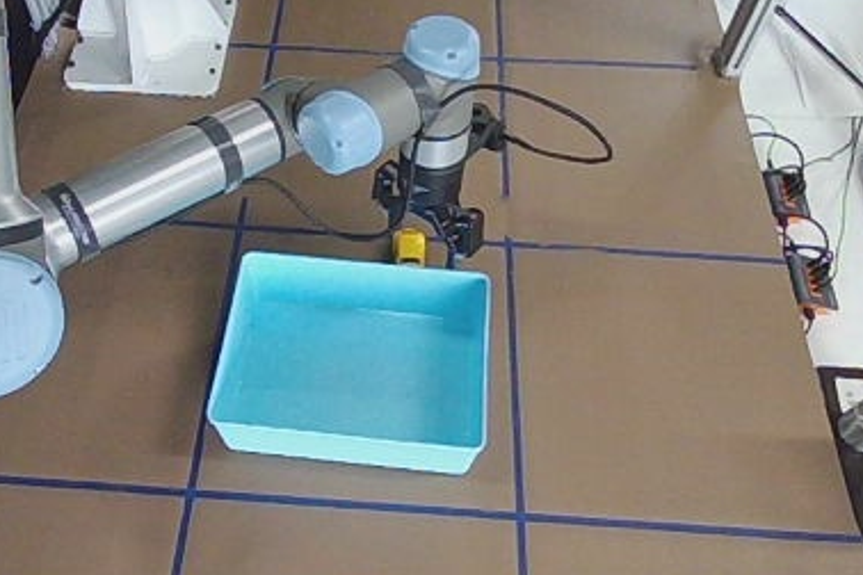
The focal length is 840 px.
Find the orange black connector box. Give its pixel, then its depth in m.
(786, 188), 1.383 m
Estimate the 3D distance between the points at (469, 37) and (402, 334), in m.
0.460
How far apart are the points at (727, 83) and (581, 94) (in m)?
0.247
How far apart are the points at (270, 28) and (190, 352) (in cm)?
66.0
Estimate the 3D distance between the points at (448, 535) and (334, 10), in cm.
96.3
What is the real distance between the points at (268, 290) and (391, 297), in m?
0.171
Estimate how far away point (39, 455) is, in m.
1.053
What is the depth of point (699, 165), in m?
1.324
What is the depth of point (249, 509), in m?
1.009
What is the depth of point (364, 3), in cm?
155.9
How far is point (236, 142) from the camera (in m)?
0.860
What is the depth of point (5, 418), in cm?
108.0
